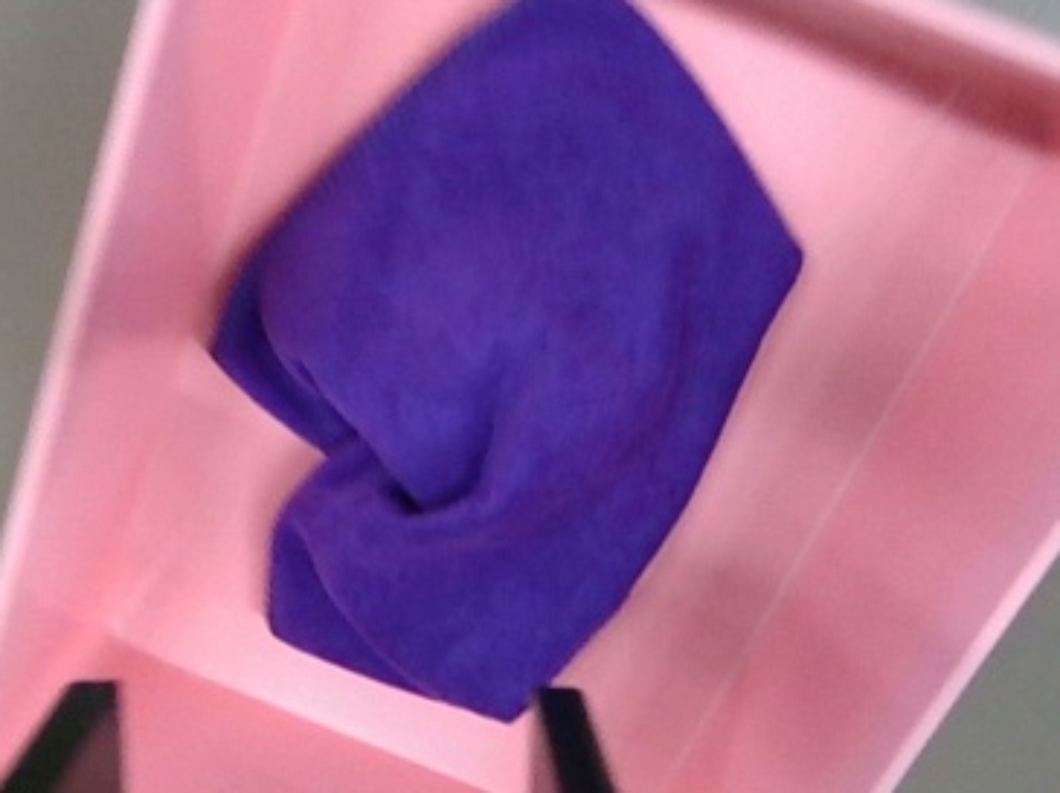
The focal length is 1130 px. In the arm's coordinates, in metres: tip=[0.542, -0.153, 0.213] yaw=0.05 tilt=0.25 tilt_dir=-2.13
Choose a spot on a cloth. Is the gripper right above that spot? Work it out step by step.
Cloth: at (506, 312)
Going straight down, the gripper lands at: (456, 332)
Error right in the picture ≈ 0.015 m
Error up in the picture ≈ 0.006 m
Picture right, in the arm's axes = (cos(yaw), sin(yaw)) = (cos(0.05), sin(0.05)) = (0.999, 0.050)
Picture up, in the arm's axes = (-sin(yaw), cos(yaw)) = (-0.050, 0.999)
Move = error right · picture right + error up · picture up = 0.015 · (0.999, 0.050) + 0.006 · (-0.050, 0.999) = (0.015, 0.007) m
Goal = tip + move = (0.542, -0.153) + (0.015, 0.007) = (0.557, -0.146) m
Distance to move = √(0.015² + 0.007²) = 0.017 m
Lined up (within 0.02 m)? 0.017 < 0.02, so yes
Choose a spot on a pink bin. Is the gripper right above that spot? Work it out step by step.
Pink bin: at (1029, 225)
Going straight down, the gripper lands at: (456, 332)
Error right in the picture ≈ 0.164 m
Error up in the picture ≈ 0.034 m
Picture right, in the arm's axes = (cos(yaw), sin(yaw)) = (cos(0.05), sin(0.05)) = (0.999, 0.050)
Picture up, in the arm's axes = (-sin(yaw), cos(yaw)) = (-0.050, 0.999)
Move = error right · picture right + error up · picture up = 0.164 · (0.999, 0.050) + 0.034 · (-0.050, 0.999) = (0.162, 0.042) m
Goal = tip + move = (0.542, -0.153) + (0.162, 0.042) = (0.704, -0.111) m
Distance to move = √(0.162² + 0.042²) = 0.167 m
Lined up (within 0.02 m)? 0.167 ≥ 0.02, so no
